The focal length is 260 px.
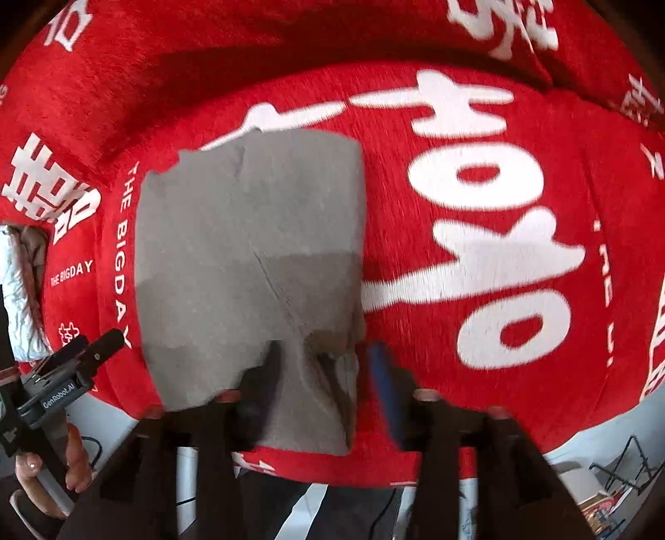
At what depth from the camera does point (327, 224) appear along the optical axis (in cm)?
17.2

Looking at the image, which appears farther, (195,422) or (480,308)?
(480,308)

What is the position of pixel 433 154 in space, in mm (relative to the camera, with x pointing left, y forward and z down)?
(-89, 187, -111)

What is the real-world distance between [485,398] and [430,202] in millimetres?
175

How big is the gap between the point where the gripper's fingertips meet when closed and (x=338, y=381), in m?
0.048

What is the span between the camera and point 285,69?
21.5 centimetres

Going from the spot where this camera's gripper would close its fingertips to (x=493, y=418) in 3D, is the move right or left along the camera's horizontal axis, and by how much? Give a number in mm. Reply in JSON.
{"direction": "right", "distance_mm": 52}

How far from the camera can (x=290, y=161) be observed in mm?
182

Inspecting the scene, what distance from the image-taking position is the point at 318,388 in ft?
0.523

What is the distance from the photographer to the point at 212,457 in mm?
50

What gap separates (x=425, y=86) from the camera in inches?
7.35

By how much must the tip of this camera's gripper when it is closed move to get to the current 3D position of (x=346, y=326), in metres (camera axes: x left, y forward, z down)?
(-0.010, 0.035, -0.009)

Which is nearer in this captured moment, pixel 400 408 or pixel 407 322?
pixel 400 408

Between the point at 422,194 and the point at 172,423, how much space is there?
0.215 metres

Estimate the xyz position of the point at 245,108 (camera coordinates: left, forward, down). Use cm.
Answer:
(9.9, 23.5, -20.5)

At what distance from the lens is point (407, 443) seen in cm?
6.6

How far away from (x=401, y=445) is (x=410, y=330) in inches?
5.16

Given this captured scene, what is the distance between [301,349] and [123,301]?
0.970 ft

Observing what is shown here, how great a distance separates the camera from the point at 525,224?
167 millimetres

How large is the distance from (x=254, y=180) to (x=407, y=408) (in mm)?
193

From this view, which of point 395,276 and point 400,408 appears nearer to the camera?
point 400,408

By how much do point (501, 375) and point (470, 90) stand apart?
10.98 inches

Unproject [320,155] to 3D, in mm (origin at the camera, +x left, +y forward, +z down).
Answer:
(7, 175, -97)

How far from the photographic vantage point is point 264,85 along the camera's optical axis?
22.9 centimetres

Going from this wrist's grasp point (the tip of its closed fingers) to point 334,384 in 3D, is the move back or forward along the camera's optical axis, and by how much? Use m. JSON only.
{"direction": "forward", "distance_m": 0.036}
